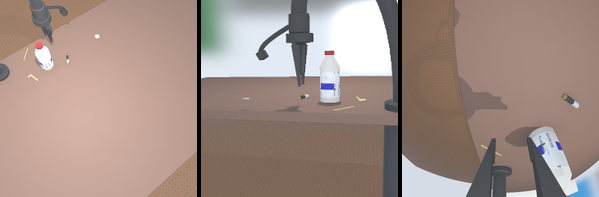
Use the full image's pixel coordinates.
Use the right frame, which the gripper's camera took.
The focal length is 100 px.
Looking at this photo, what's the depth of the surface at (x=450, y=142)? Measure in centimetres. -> 148.4 cm
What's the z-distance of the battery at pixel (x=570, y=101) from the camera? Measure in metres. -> 0.152 m
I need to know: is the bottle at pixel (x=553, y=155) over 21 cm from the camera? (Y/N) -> N
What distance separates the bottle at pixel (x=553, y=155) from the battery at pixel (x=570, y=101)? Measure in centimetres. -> 9.9 cm
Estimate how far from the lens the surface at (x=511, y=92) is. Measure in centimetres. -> 15.7 cm
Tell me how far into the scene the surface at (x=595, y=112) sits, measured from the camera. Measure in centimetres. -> 18.1 cm
